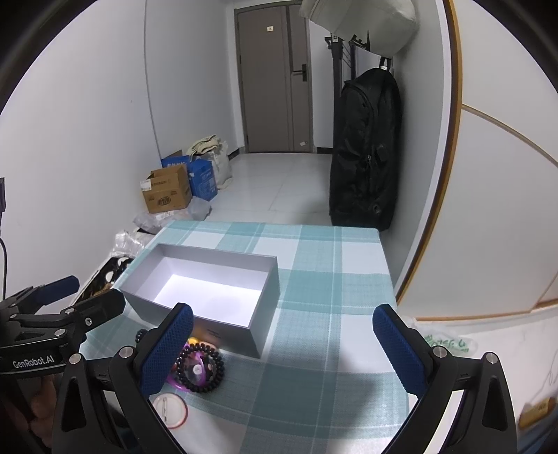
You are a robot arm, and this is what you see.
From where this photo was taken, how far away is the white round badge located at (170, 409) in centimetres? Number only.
14.6

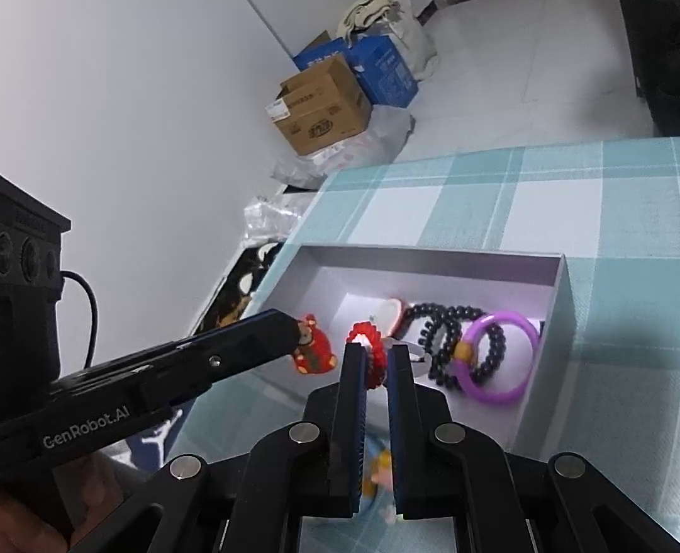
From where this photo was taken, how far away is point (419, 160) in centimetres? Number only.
37.0

